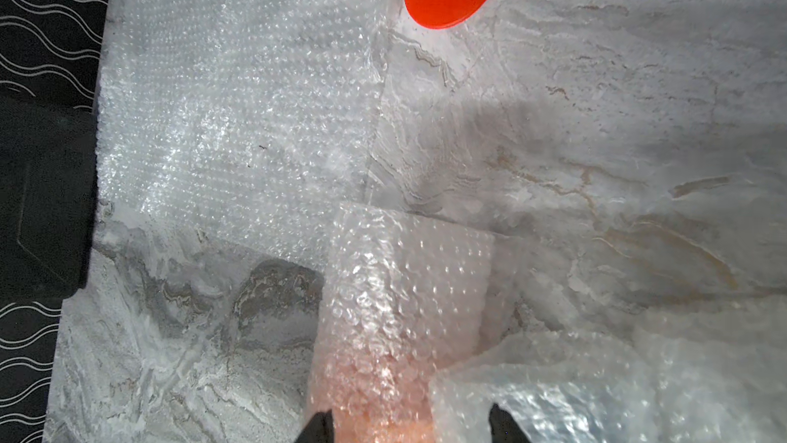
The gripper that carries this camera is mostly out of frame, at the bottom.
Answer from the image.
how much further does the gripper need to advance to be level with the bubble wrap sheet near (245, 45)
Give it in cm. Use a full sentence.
Depth-wise, along the approach, the bubble wrap sheet near (245, 45) lies in front of the fingers by 31.1 centimeters.
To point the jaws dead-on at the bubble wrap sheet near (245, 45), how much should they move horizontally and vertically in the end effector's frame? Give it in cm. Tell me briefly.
Shift 17.0 centimeters to the left and 9.8 centimeters up.
